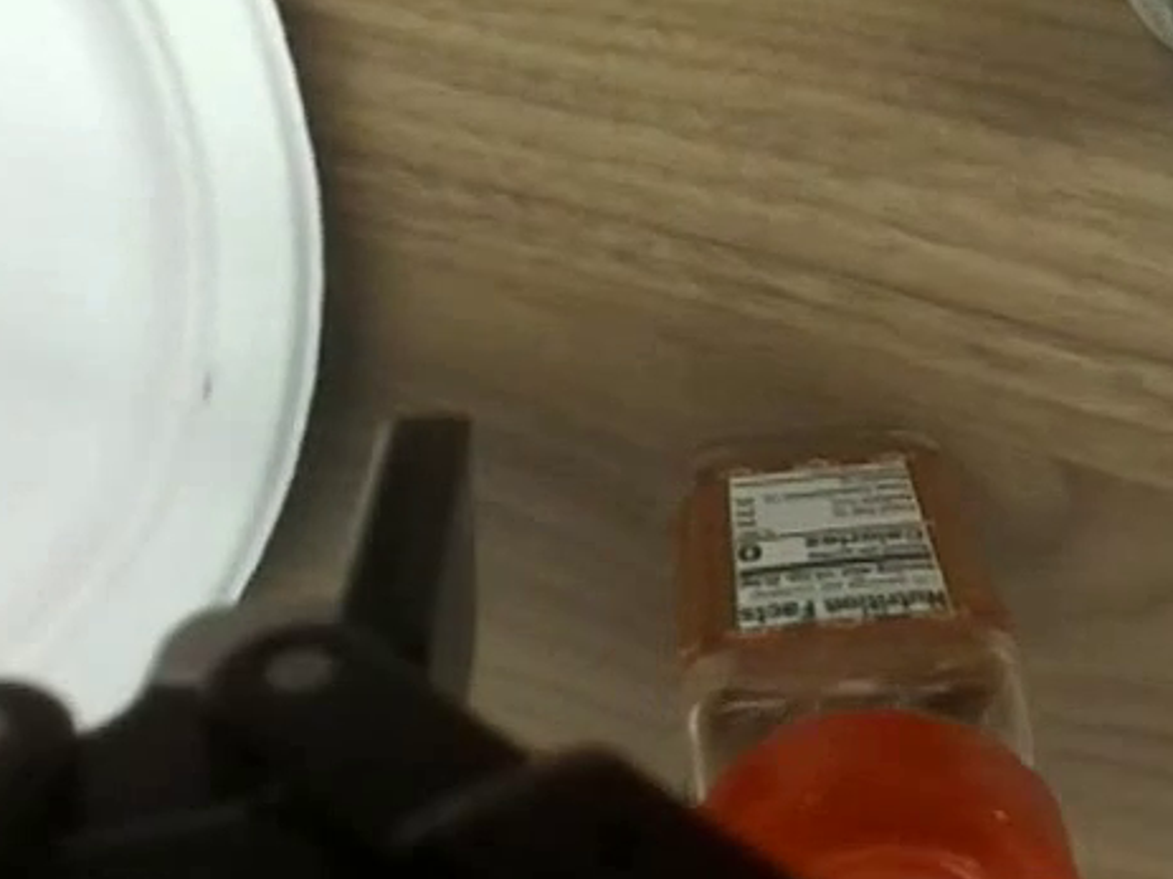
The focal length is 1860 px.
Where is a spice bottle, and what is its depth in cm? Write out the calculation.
Pixel: (857, 720)
Edges: (684, 701), (1014, 647)
Apparent span = sqrt((1014 - 684)^2 + (701 - 647)^2) = 334 px
Actual span: about 4.0 cm
Distance = focal length * actual span / apparent span = 1860 * 4.0 / 334 = 22.3 cm
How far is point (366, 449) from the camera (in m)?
0.300
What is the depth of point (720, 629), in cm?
23.4
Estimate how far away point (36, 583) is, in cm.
29.9
